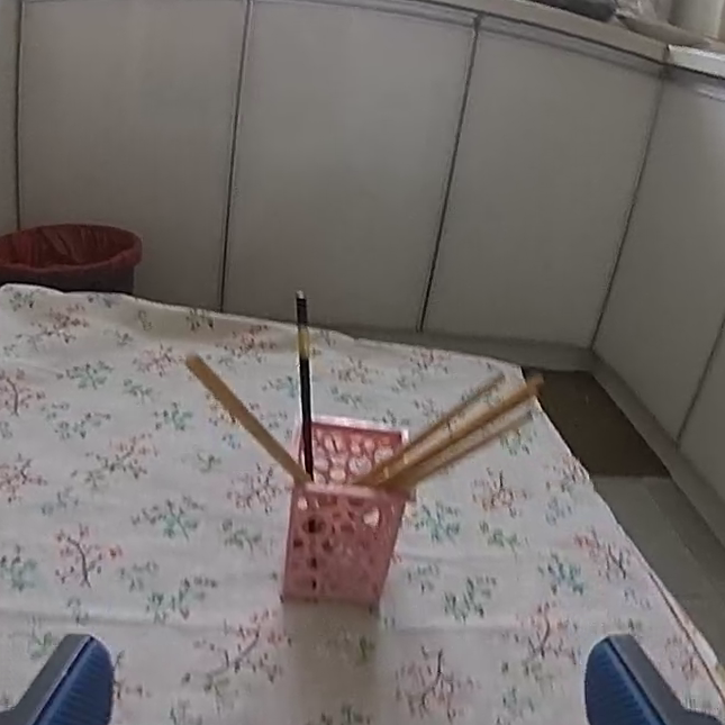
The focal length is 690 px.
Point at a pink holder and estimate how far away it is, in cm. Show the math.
Position in the image: (342, 528)
Opposite edges: (338, 600), (358, 421)
Size in pixels = √((358 - 338)² + (600 - 421)²) = 180 px
Real size ≈ 12.0 cm
Distance = focal length × real size / size in pixels = 690 × 12.0 / 180 = 46.0 cm
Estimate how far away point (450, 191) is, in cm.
121.7
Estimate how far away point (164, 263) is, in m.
1.217
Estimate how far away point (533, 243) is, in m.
1.306
